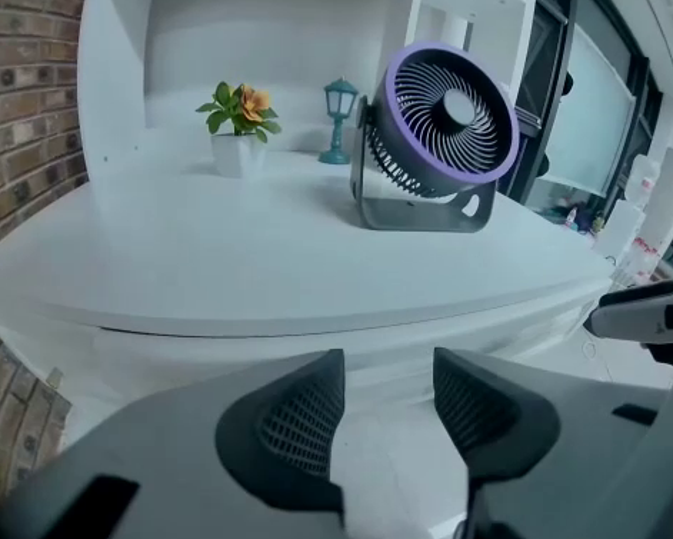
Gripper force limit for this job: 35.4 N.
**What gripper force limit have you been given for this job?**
My gripper force limit for this job is 35.4 N.

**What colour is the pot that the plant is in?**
White.

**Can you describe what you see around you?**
I see a white surface holding a potted plant, a small lantern and a fan on a stand. There is a brick-patterned wall on the left, and dark-framed glass on the right. My two dark gripper fingertips are in the foreground.

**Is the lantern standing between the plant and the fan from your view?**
Yes, the lantern stands between the plant and the fan.

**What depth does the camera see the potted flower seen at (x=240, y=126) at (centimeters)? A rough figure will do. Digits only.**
27

